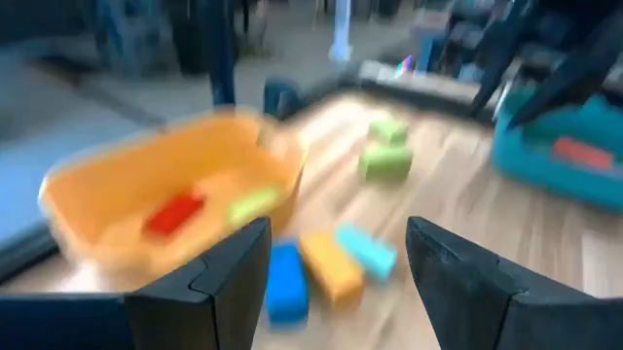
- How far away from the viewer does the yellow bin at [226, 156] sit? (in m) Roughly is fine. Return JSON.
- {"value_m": 0.38}
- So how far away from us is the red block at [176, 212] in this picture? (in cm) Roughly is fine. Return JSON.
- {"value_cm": 32}
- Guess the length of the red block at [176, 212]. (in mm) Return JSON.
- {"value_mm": 56}
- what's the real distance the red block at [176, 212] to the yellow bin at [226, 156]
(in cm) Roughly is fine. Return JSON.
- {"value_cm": 9}
